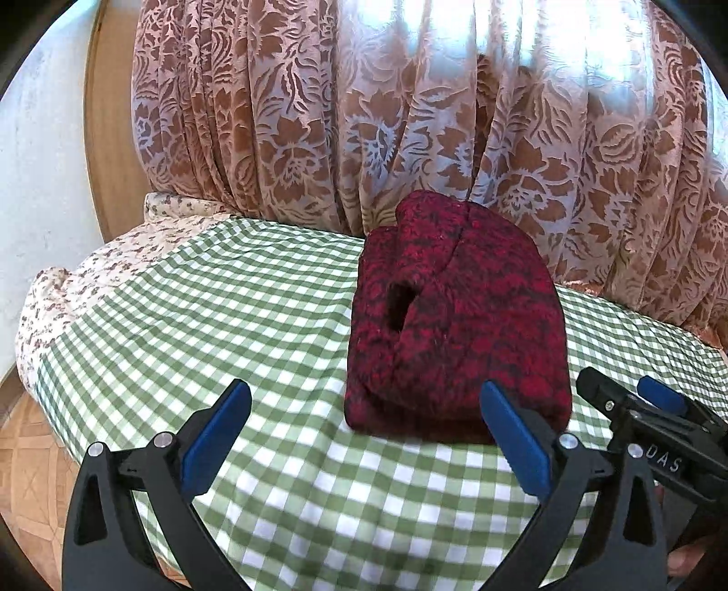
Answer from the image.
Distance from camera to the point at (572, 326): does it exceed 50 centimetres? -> nope
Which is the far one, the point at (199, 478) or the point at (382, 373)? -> point at (382, 373)
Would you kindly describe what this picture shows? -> A black gripper with blue pads reaches towards a bundle of dark red mottled fabric on a green and white checked cloth, with brown patterned curtains behind.
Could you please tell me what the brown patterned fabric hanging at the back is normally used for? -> Covering a window
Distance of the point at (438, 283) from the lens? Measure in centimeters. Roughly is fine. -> 20
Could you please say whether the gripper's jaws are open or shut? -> Open
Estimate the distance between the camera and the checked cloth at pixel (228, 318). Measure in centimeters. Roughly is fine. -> 35
